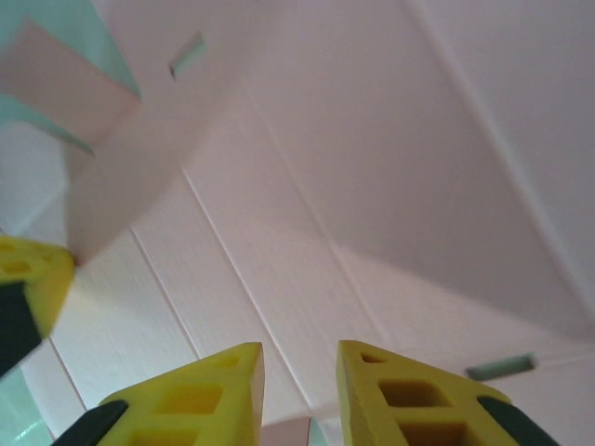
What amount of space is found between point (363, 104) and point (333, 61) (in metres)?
0.017

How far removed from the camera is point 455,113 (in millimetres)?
107

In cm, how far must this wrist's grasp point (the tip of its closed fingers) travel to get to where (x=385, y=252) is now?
4.9

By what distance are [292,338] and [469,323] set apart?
0.065 metres

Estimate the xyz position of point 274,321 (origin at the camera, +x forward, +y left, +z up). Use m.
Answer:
(0.146, 0.007, -0.039)

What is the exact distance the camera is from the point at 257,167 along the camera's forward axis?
0.448 feet

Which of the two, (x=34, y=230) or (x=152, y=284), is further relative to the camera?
(x=34, y=230)

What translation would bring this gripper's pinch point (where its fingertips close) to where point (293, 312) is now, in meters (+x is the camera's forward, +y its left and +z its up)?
(0.049, 0.001, 0.001)

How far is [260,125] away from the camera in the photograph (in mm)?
133

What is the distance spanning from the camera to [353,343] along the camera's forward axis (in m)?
0.088

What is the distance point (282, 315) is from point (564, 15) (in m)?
0.127

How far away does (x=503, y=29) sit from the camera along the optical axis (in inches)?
3.86

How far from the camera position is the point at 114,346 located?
0.626ft

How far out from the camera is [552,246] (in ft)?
0.336

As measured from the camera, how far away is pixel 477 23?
10.0 centimetres

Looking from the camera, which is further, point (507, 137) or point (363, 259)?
point (363, 259)

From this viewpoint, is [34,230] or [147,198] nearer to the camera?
[147,198]

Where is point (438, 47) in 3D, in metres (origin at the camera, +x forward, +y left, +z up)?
(0.105, -0.042, 0.051)

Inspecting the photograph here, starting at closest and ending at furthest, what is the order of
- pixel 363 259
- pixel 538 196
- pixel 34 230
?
pixel 538 196
pixel 363 259
pixel 34 230

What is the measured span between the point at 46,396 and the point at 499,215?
0.272 metres

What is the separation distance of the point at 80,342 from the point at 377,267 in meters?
0.175

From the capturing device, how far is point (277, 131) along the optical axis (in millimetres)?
131

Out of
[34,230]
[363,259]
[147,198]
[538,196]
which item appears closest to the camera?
[538,196]

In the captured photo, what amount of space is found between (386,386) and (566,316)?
0.070 m

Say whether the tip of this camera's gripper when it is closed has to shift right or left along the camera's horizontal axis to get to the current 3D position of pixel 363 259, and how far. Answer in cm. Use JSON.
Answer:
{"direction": "right", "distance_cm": 2.3}

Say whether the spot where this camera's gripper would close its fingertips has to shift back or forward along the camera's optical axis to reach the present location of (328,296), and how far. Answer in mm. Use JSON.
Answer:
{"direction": "forward", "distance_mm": 41}

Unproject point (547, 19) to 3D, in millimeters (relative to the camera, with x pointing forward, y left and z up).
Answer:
(94, -66, 53)
